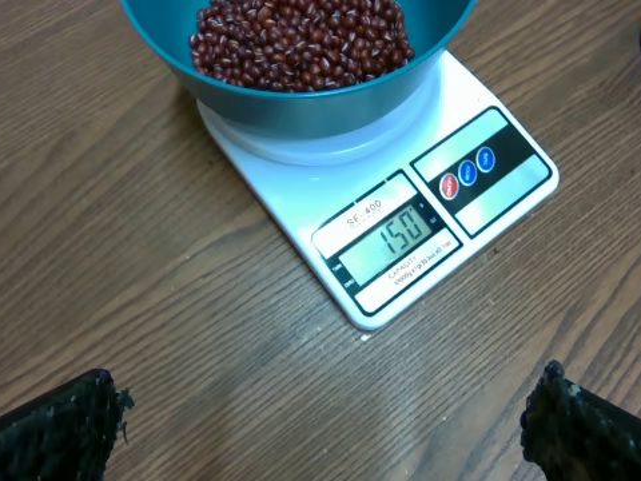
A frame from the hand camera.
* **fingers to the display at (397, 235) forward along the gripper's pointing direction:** 145 millimetres
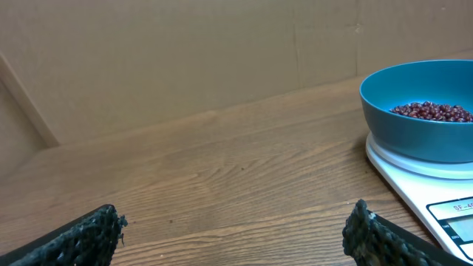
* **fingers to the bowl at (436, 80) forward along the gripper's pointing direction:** 258 millimetres
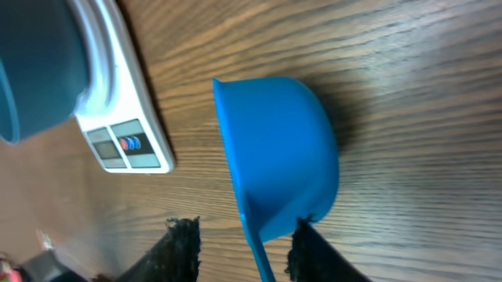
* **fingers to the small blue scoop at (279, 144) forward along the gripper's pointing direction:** 22 millimetres
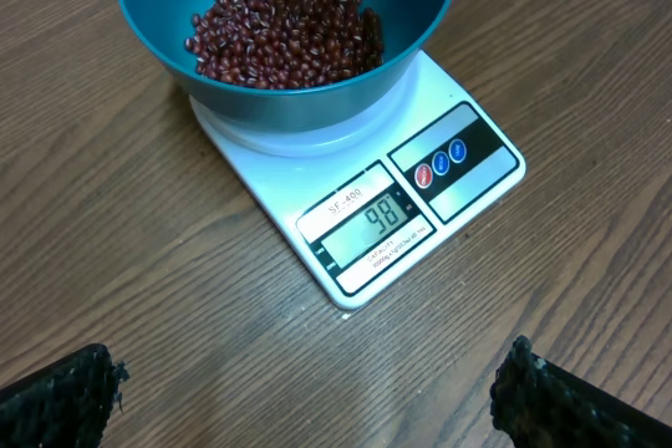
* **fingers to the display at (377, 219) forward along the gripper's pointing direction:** 146 millimetres
